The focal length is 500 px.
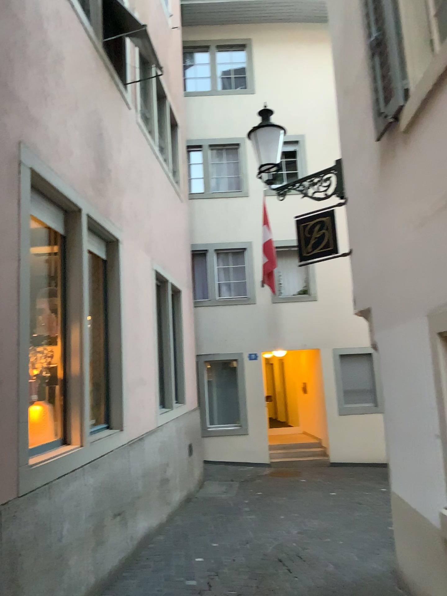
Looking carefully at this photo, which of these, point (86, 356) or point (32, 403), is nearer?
point (32, 403)

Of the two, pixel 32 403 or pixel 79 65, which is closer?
pixel 32 403

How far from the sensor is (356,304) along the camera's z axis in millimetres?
4898

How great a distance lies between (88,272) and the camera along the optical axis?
181 inches

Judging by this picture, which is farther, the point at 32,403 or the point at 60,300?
the point at 60,300

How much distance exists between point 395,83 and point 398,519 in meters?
3.20

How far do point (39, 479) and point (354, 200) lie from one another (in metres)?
3.57

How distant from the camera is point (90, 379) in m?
4.52

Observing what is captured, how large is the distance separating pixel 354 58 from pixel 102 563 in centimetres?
489

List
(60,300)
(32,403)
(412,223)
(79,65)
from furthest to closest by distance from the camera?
(79,65) > (60,300) > (32,403) > (412,223)

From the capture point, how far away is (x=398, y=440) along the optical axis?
3.76 metres

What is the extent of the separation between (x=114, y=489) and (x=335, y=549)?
7.18ft

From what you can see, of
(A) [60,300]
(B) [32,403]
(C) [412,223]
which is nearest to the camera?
(C) [412,223]

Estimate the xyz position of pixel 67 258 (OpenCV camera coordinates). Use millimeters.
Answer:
(-1344, -287, 4301)

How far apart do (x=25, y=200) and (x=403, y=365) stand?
9.44 feet

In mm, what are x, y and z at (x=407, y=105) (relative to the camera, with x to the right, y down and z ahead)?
(1151, -1163, 3088)

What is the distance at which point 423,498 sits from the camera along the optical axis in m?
3.27

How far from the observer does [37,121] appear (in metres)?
3.62

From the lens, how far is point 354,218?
475 cm

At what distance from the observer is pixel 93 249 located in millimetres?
4738

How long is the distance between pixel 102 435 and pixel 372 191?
3.25 meters

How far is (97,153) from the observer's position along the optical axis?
491 centimetres

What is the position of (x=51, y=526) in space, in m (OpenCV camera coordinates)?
(-1.15, 1.58, 3.34)
